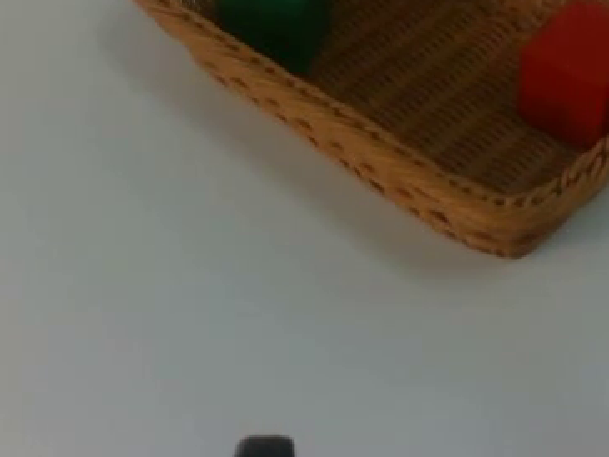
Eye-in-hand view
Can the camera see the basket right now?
Yes.
